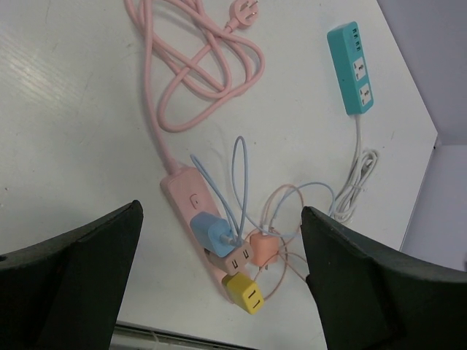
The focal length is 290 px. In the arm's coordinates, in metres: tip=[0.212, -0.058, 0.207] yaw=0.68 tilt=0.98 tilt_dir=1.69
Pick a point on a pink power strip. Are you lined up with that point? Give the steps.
Pink power strip: at (185, 189)
Going straight down, the gripper lands at: (111, 176)
Offset right in the image ≈ 0.074 m
Offset up in the image ≈ -0.016 m
Image right, in the arm's axes = (cos(yaw), sin(yaw)) = (cos(0.68), sin(0.68)) = (0.778, 0.629)
Image up, in the arm's axes = (-sin(yaw), cos(yaw)) = (-0.629, 0.778)
Move = offset right × image right + offset up × image up = 0.074 × (0.778, 0.629) + (-0.016) × (-0.629, 0.778) = (0.068, 0.034) m
New position = tip + move = (0.212, -0.058) + (0.068, 0.034) = (0.280, -0.024) m
Length of the move = √(0.068² + 0.034²) = 0.076 m
Lined up (within 0.02 m)? 0.076 ≥ 0.02, so no
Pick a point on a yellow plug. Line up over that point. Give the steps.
Yellow plug: at (244, 291)
Going straight down, the gripper lands at: (111, 176)
Offset right in the image ≈ 0.131 m
Offset up in the image ≈ -0.140 m
Image right, in the arm's axes = (cos(yaw), sin(yaw)) = (cos(0.68), sin(0.68)) = (0.778, 0.629)
Image up, in the arm's axes = (-sin(yaw), cos(yaw)) = (-0.629, 0.778)
Move = offset right × image right + offset up × image up = 0.131 × (0.778, 0.629) + (-0.140) × (-0.629, 0.778) = (0.190, -0.027) m
New position = tip + move = (0.212, -0.058) + (0.190, -0.027) = (0.402, -0.085) m
Length of the move = √(0.190² + (-0.027)²) = 0.192 m
Lined up before the move (within 0.02 m)? 0.192 ≥ 0.02, so no
